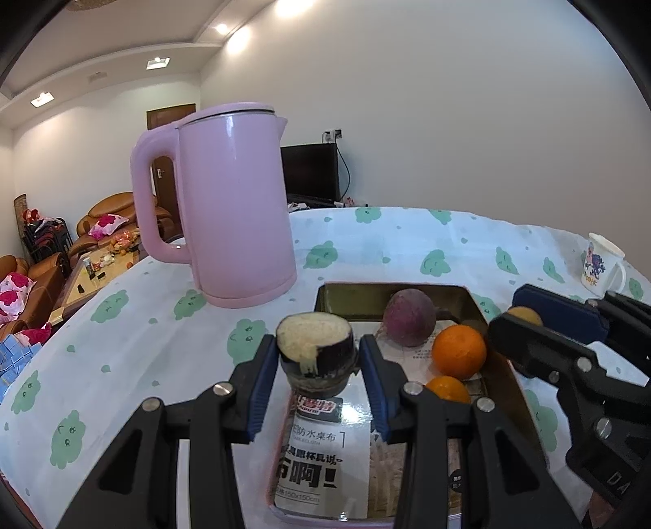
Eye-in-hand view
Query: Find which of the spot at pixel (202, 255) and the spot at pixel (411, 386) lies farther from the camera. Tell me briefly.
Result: The spot at pixel (202, 255), I'd say.
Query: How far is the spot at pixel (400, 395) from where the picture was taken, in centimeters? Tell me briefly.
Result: The depth is 7.5cm.
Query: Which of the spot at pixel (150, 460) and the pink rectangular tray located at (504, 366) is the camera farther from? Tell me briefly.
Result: It would be the pink rectangular tray located at (504, 366).
